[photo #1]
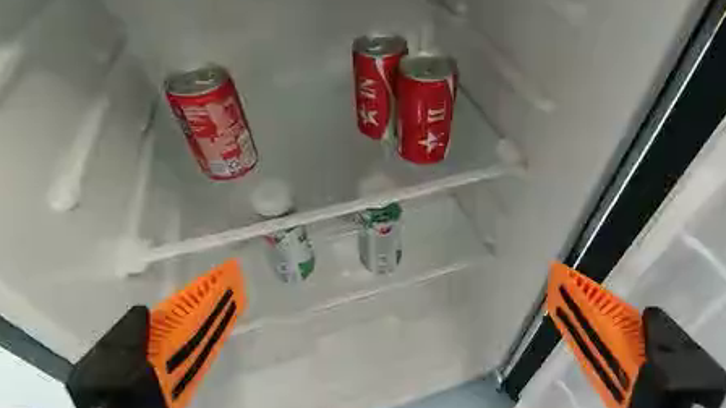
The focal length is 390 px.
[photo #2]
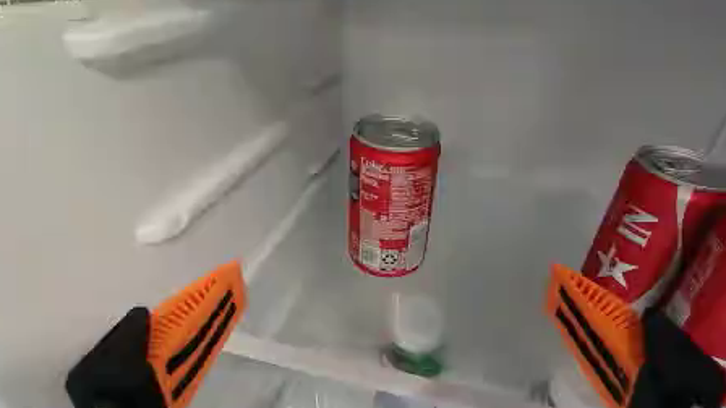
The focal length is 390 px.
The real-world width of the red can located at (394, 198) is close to 5.6 centimeters.
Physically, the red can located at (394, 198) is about 10.9 centimeters in length.
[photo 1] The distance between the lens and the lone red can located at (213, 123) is 34.9 centimeters.
